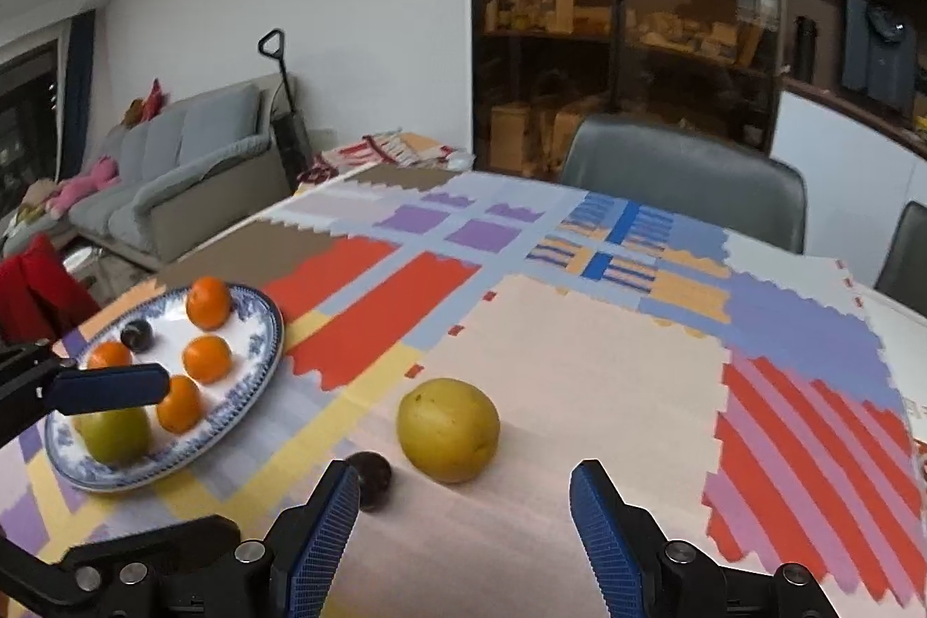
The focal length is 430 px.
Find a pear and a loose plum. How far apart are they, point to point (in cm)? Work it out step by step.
Pear: at (449, 430), depth ≈ 17.9 cm
Loose plum: at (372, 480), depth ≈ 18.4 cm
Difference in the image plane ≈ 4.3 cm
Depth difference = 18.4 − 17.9 = 0.5 cm
Total distance = √(difference in the image plane² + depth difference²) = √(4.3² + 0.5²) = 4.3 cm
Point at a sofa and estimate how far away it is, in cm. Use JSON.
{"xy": [180, 179], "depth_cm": 139.2}
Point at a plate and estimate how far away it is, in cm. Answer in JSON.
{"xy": [263, 354], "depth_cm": 26.3}
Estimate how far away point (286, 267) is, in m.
0.378
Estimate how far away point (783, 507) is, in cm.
17.7
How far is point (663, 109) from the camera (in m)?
0.946
